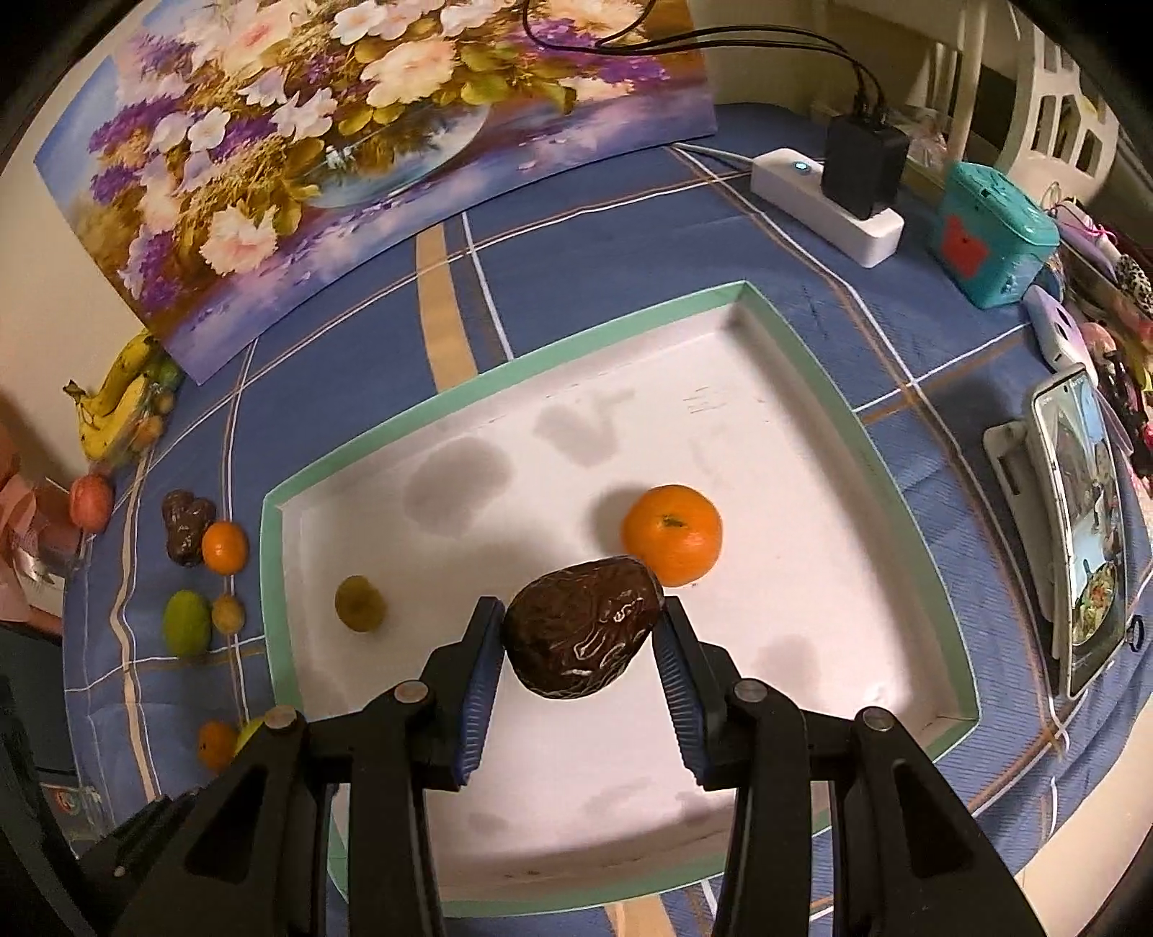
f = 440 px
<question>In a list sorted by decreasing x-coordinate, would an object exactly at the image centre come after or before the power strip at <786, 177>?</question>
<answer>after</answer>
<question>Sorting the power strip and the dark brown wrinkled fruit at <574, 625> by pixel x in descending order, which comes first, the power strip or the dark brown wrinkled fruit at <574, 625>?</question>
<answer>the power strip</answer>
